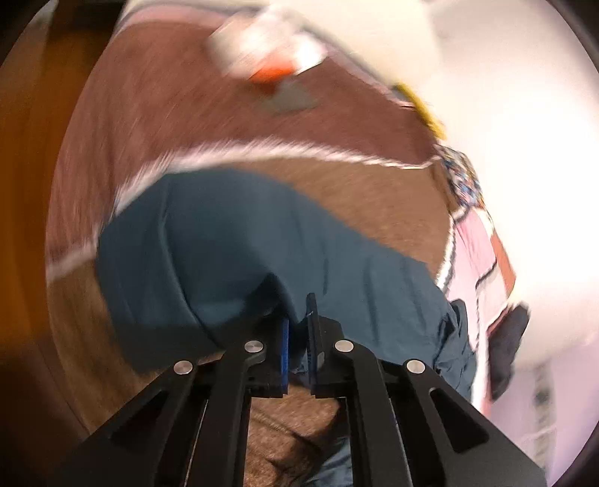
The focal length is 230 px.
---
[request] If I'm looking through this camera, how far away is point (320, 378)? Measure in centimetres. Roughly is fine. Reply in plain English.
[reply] 6 centimetres or so.
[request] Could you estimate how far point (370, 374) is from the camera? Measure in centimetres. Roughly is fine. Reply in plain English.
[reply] 6 centimetres.
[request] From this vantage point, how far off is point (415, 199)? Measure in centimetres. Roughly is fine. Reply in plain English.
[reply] Maybe 53 centimetres.
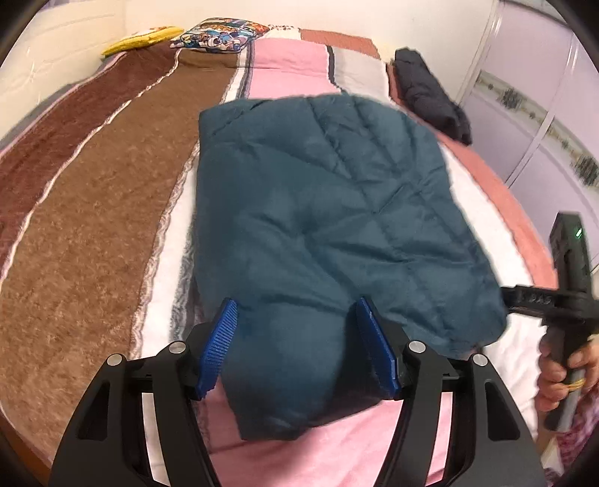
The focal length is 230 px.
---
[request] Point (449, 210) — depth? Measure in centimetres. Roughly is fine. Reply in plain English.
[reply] The depth is 15 centimetres.
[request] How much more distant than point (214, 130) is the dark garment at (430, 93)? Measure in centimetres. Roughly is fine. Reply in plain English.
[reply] The dark garment at (430, 93) is farther by 57 centimetres.
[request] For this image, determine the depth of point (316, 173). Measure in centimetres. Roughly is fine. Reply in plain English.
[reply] 15 centimetres, roughly.
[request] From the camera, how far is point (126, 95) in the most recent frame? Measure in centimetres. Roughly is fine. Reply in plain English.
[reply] It's 40 centimetres away.
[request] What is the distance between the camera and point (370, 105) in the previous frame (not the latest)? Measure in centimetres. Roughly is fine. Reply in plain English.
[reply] 56 centimetres, roughly.
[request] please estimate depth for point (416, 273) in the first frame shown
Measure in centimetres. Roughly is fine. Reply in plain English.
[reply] I'd say 27 centimetres.
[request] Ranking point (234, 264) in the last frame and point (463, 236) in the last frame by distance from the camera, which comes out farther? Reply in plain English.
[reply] Point (463, 236) in the last frame is farther.
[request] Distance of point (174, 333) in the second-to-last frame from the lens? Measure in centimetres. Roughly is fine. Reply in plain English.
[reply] It's roughly 10 centimetres from the lens.
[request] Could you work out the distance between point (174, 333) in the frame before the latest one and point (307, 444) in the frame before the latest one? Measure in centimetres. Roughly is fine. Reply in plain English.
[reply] About 14 centimetres apart.
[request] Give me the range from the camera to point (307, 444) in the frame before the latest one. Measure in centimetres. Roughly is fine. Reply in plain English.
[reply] Maybe 14 centimetres.
